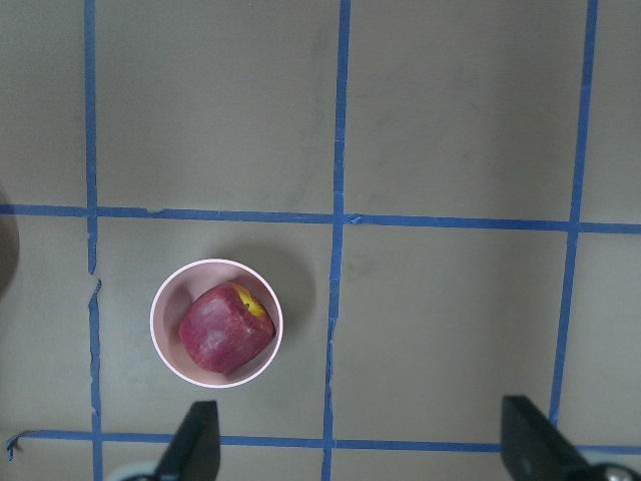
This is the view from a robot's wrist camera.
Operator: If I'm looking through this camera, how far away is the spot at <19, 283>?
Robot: Its depth is about 0.470 m.
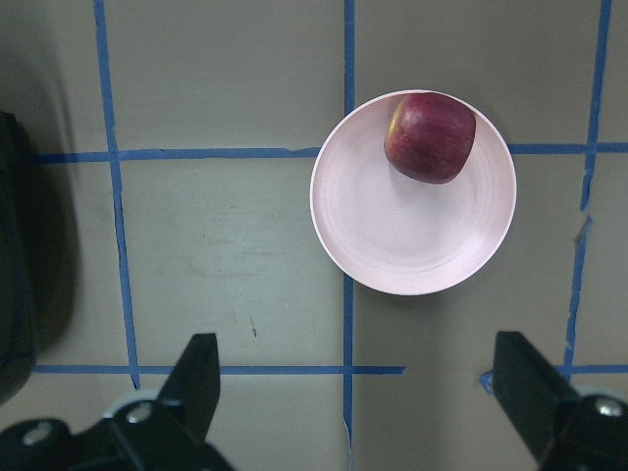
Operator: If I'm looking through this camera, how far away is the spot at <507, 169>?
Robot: Its depth is about 0.439 m.
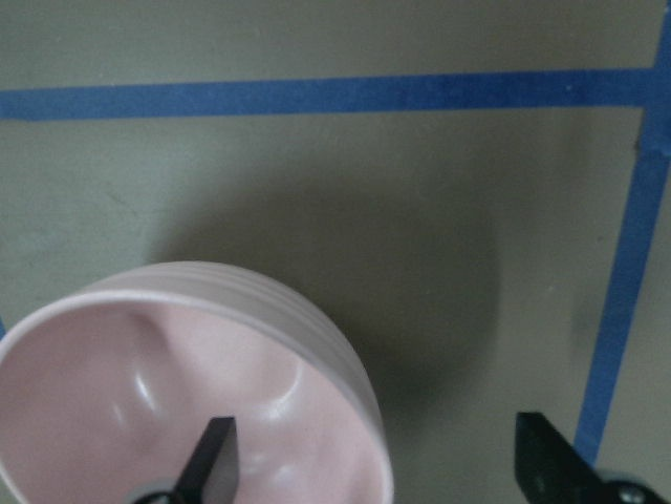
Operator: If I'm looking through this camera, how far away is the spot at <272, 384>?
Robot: Its depth is about 0.188 m.
